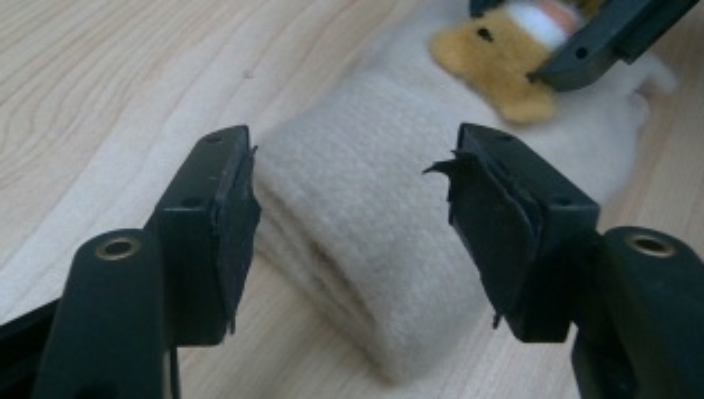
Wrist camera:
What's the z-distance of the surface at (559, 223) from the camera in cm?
7.4

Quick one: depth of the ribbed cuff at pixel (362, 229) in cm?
12.4

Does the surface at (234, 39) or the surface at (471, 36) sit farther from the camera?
surface at (234, 39)

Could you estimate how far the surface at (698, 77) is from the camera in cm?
24.1

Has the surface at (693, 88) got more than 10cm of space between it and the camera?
yes

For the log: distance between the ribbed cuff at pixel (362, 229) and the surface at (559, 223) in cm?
5.8

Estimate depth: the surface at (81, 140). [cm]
16.0

